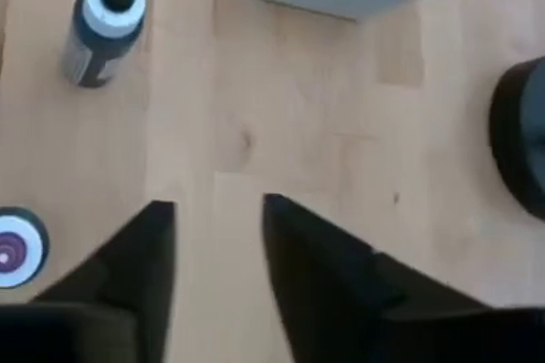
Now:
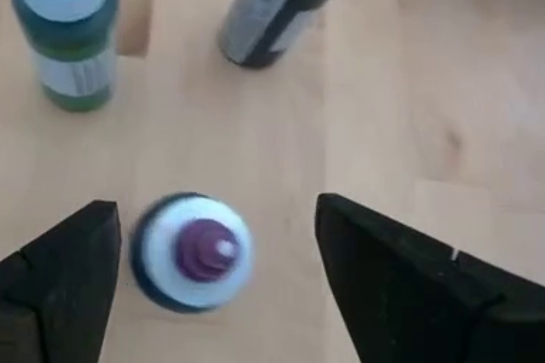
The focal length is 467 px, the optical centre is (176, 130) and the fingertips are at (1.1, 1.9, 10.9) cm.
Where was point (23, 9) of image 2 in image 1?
out of view
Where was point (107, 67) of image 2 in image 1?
out of view
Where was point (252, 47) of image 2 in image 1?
[81, 77]
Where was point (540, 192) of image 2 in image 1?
[307, 175]
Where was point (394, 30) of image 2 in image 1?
[207, 53]
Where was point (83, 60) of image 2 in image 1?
out of view
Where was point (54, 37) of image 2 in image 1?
out of view
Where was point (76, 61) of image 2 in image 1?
out of view
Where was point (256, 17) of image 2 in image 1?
[79, 59]
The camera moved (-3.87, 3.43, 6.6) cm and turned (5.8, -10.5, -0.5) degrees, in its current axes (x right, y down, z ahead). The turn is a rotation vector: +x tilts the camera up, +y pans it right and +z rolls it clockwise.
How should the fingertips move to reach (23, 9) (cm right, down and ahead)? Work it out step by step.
Match in image 1: out of view, so can't triangulate
Depth by eye ≈ 14.2 cm
Right of the camera = (x − centre x) × depth / focal length = (23 − 176) × 14.2 / 467 = -4.7 cm
Down from the camera = (y − centre y) × depth / focal length = (9 − 130) × 14.2 / 467 = -3.7 cm
From the fingertips = (right, down, depth) − fingertips = (-4.7, -3.7, 14.2) − (1.1, 1.9, 10.9) = (-5.8, -5.6, 3.3) cm
Between the fingers? no
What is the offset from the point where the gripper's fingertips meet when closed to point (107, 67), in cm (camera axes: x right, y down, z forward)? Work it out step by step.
Match in image 1: out of view, so can't triangulate
Depth by eye ≈ 18.6 cm
Right of the camera = (x − centre x) × depth / focal length = (107 − 176) × 18.6 / 467 = -2.7 cm
Down from the camera = (y − centre y) × depth / focal length = (67 − 130) × 18.6 / 467 = -2.5 cm
From the fingertips = (right, down, depth) − fingertips = (-2.7, -2.5, 18.6) − (1.1, 1.9, 10.9) = (-3.8, -4.4, 7.7) cm
Between the fingers? no
